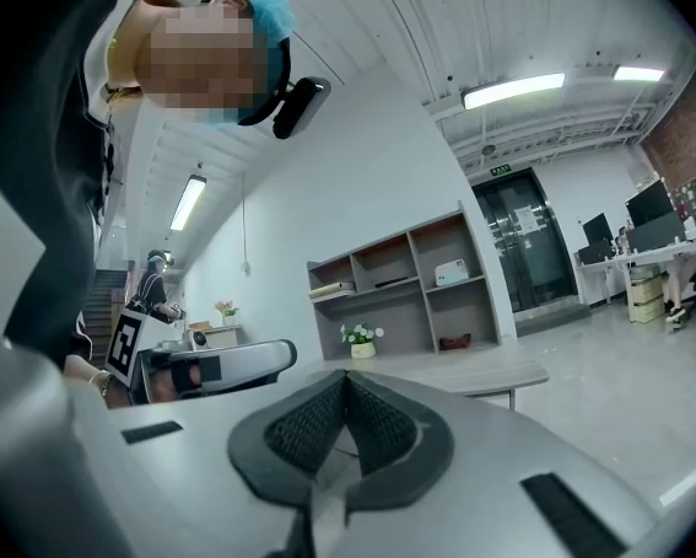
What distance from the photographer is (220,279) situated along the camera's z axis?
7.095ft

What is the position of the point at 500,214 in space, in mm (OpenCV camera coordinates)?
(2690, -1158, 2645)

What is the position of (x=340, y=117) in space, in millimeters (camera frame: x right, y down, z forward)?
(-61, -1273, 1197)

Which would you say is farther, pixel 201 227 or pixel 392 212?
pixel 201 227

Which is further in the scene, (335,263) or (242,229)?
(242,229)

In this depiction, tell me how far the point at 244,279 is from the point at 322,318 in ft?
3.79

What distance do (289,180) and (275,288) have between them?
93.3 centimetres

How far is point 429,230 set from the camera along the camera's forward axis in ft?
2.68

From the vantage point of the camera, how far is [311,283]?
1108 millimetres

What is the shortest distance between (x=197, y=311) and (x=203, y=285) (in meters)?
0.64

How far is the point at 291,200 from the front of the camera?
141.9cm

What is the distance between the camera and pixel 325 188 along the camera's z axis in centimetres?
122.2

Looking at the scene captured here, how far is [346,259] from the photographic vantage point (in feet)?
3.33

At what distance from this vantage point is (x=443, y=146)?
80.7 cm

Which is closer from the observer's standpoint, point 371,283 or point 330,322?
point 371,283

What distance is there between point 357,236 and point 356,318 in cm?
47.9

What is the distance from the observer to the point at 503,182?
8.416ft

